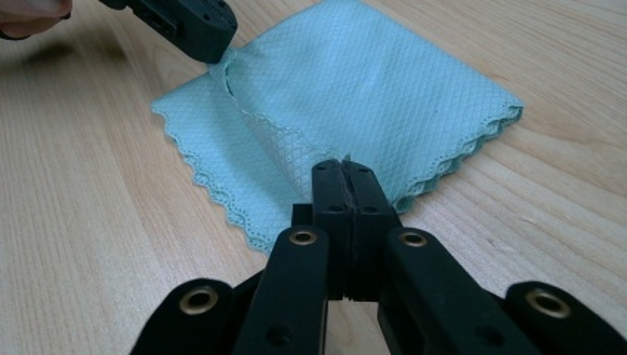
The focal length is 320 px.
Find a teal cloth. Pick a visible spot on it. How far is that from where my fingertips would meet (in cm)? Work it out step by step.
Where the fingertips would meet: pixel (338, 196), depth ≈ 11.2 cm
Teal cloth: pixel (337, 89), depth ≈ 14.8 cm
Ahead = object depth − fingertip depth = 14.8 − 11.2 = 3.6 cm
Right of the fingertips ≈ 0.3 cm
Down from the fingertips ≈ -4.7 cm
Straight-line distance = √(ahead² + right² + down²) = √(3.6² + 0.3² + (-4.7)²) = 5.9 cm
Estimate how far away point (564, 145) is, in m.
0.132
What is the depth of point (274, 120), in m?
0.142
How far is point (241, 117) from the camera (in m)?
0.144
